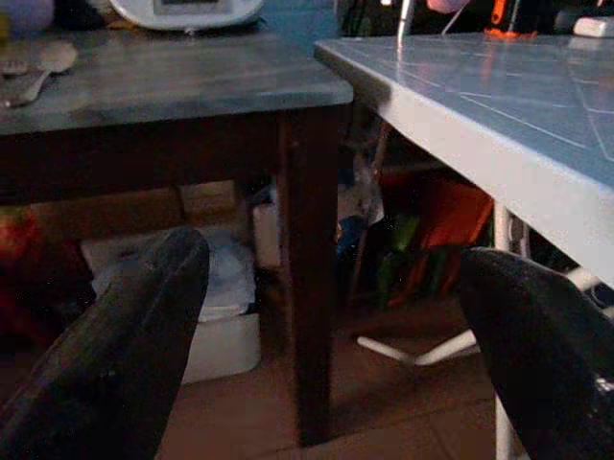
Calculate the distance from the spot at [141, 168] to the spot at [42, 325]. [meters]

About 0.722 meters.

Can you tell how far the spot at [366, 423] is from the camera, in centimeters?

About 83.0 centimeters.

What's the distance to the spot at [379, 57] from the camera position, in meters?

About 0.484 meters.

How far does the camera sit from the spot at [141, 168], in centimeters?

About 36.2 centimeters.

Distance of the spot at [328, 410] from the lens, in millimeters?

About 725 millimeters.

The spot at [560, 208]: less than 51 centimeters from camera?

Yes.

